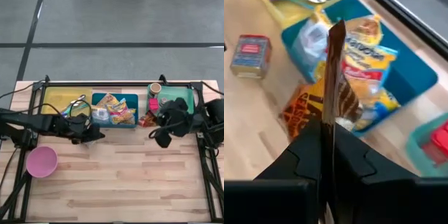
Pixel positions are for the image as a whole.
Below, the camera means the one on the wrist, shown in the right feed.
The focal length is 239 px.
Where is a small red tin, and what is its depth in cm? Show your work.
Pixel: (250, 56)
Opposite edges: (247, 77), (254, 35)
Apparent span = sqrt((254 - 247)^2 + (77 - 35)^2) = 43 px
Actual span ≈ 9.0 cm
Distance = focal length * actual span / apparent span = 239 * 9.0 / 43 = 50.0 cm
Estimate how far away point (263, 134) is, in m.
0.449
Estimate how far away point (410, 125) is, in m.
0.437
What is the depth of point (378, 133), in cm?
43.6
